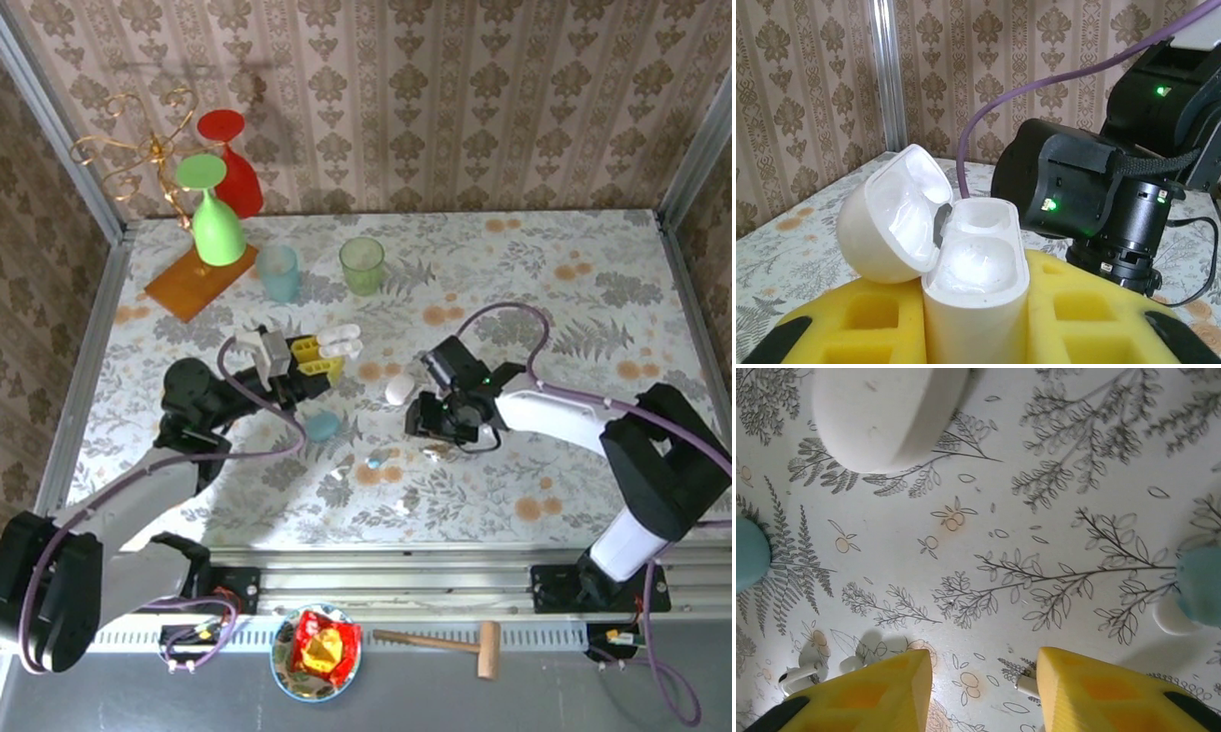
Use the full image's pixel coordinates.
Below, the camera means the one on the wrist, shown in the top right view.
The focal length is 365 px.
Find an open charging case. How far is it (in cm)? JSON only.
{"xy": [972, 267], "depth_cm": 7.1}
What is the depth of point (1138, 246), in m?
0.240
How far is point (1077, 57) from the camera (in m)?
0.723
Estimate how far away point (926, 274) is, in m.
0.069
